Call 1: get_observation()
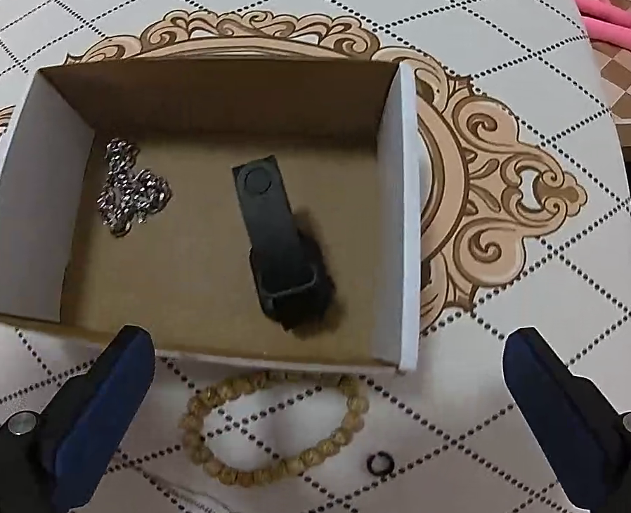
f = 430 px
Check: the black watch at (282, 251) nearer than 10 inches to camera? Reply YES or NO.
YES
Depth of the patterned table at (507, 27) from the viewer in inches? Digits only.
9.7
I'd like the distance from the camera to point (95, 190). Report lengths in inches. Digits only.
8.8
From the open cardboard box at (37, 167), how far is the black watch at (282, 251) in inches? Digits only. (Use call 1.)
5.2
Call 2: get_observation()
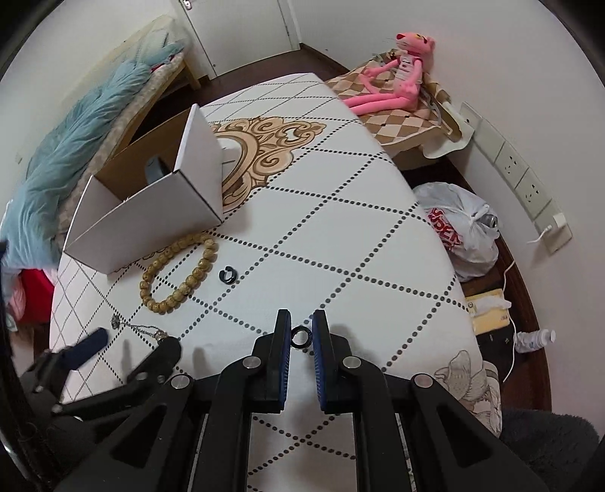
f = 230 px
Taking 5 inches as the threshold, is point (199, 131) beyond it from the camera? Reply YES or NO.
YES
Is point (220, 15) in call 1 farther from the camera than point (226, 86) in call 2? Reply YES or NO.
NO
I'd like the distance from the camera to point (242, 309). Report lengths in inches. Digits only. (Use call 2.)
6.3
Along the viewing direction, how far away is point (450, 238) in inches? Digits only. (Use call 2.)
16.6
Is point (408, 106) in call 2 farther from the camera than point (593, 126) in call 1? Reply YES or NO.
YES
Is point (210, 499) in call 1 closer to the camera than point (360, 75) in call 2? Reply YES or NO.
YES
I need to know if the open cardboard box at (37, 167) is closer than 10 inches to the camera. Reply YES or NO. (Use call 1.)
YES
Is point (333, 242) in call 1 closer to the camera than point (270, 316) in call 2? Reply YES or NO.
NO
